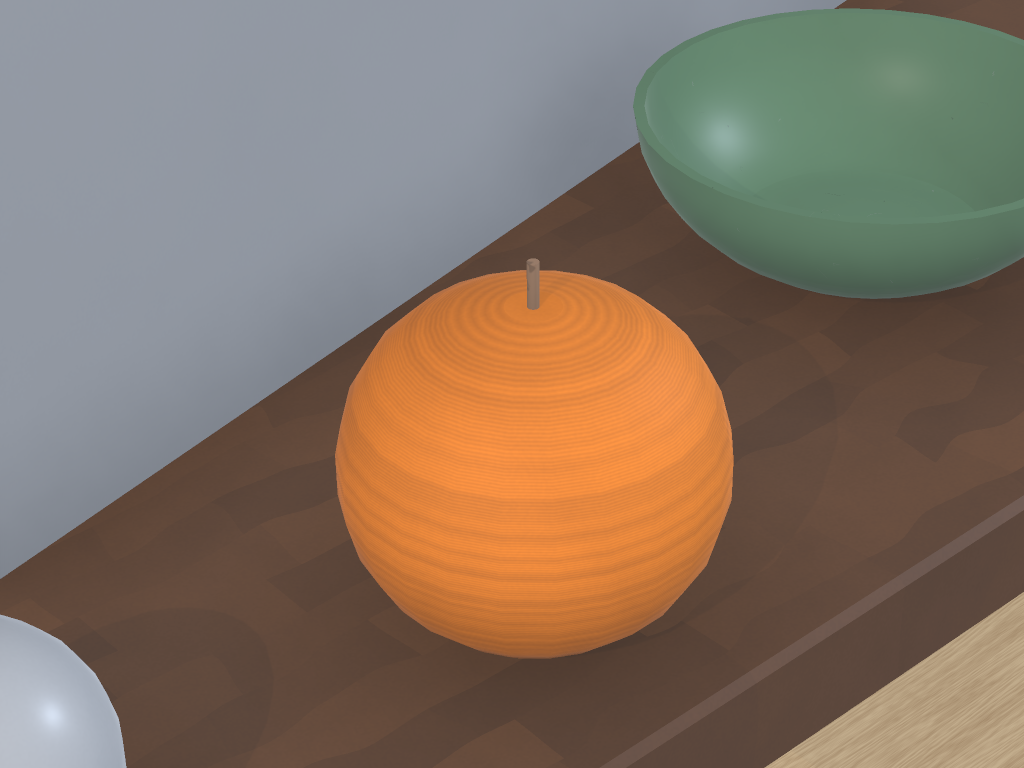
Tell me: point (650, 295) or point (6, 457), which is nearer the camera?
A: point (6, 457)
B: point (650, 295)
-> A
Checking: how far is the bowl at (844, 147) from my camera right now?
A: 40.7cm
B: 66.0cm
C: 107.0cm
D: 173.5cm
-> B
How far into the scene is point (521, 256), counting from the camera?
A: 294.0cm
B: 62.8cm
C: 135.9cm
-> B
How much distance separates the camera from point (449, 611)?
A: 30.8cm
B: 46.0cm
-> B
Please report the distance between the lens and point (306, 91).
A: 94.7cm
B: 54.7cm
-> B
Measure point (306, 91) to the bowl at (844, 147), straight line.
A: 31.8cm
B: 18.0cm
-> B
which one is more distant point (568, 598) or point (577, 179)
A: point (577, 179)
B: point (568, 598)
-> A
